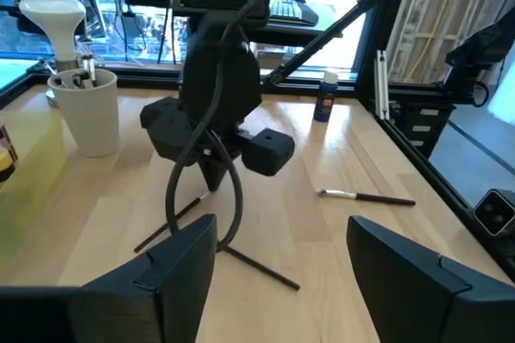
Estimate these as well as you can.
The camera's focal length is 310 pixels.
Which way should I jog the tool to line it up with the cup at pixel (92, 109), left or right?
left
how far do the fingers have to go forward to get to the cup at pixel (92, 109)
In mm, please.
311
